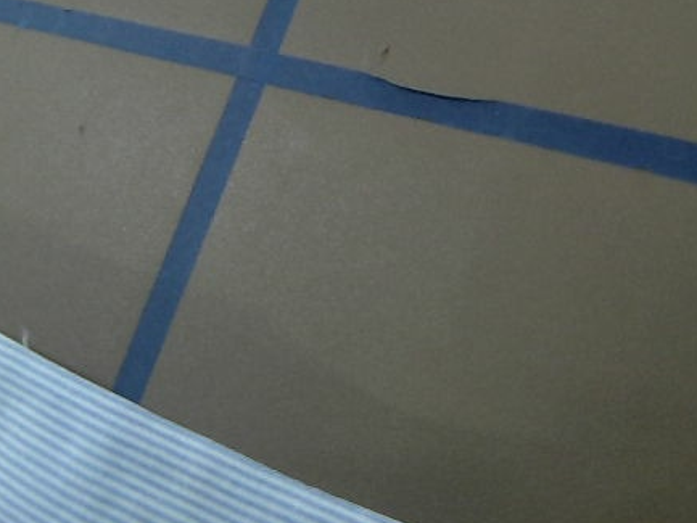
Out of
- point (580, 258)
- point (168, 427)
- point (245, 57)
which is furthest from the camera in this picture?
point (245, 57)

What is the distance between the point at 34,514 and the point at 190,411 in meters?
0.050

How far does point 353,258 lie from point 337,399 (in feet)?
0.121

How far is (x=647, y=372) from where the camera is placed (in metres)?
0.166

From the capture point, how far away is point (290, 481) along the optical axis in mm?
187

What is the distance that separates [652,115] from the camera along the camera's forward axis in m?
0.178

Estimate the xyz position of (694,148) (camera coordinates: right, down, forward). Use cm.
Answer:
(8.2, -2.7, 17.3)

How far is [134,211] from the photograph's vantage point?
0.732 feet

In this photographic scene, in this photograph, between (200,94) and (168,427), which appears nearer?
(168,427)

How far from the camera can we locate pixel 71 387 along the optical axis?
214mm

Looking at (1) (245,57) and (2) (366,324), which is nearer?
(2) (366,324)

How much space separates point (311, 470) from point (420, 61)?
11.2 cm

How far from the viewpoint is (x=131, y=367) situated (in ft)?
0.692

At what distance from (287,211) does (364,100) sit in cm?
3.8

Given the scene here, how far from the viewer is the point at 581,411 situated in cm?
16.8

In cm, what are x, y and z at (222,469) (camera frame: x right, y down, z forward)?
(-3.2, 5.3, 19.2)

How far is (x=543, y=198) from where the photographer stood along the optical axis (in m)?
0.183

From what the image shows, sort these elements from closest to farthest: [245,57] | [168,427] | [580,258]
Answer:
[580,258] → [168,427] → [245,57]

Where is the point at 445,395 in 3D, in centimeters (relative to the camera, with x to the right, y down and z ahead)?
(2.3, 3.2, 18.0)

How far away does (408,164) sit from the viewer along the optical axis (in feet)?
0.646

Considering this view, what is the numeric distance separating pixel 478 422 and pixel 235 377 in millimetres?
66

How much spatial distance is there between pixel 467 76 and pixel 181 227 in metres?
0.091

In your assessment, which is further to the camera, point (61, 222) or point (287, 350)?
point (61, 222)
